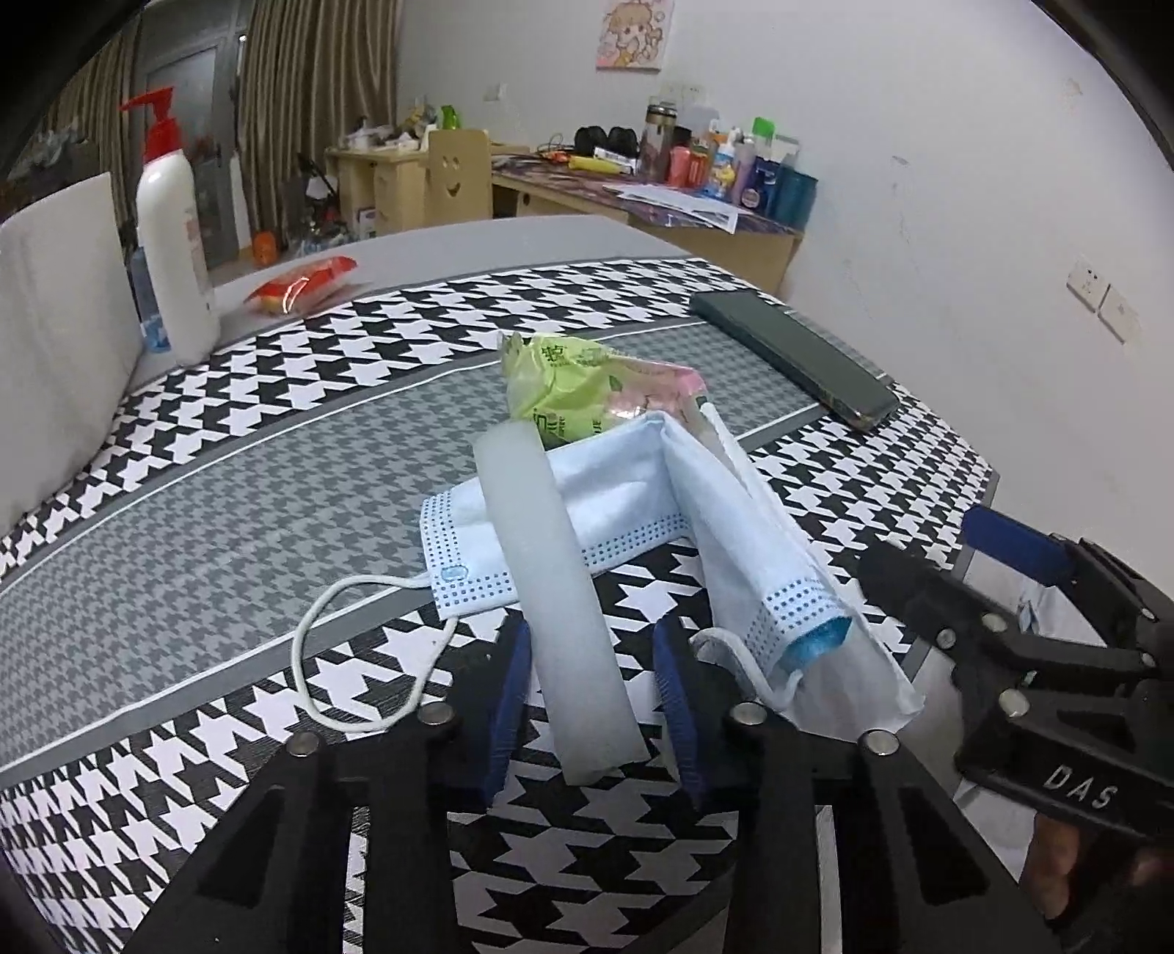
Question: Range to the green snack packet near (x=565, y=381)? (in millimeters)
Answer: Around 150 millimetres.

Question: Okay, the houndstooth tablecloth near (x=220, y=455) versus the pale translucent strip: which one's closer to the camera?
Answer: The pale translucent strip.

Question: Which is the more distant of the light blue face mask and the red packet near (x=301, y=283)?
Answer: The red packet.

